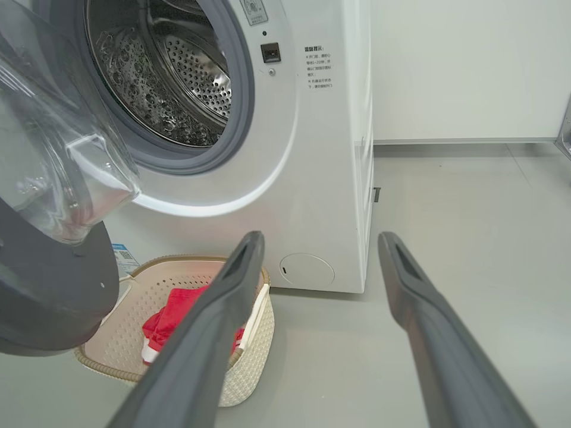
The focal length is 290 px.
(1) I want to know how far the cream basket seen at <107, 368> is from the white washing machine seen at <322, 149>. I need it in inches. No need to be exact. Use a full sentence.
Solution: The cream basket seen at <107, 368> and the white washing machine seen at <322, 149> sit about 17 inches from each other.
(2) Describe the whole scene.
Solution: A white front-loading washing machine stands on a pale grey floor with its round door open, showing an empty-looking metal drum. Below the door is a cream basket holding red and white fabric. Two dark grey gripper fingers reach in from the bottom of the view, and there is a plain white surface in the background.
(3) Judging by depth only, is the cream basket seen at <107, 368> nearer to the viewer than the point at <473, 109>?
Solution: Yep.
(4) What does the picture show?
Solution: A two-fingered gripper points toward an open front-loading washing machine with a laundry basket on the floor beside it.
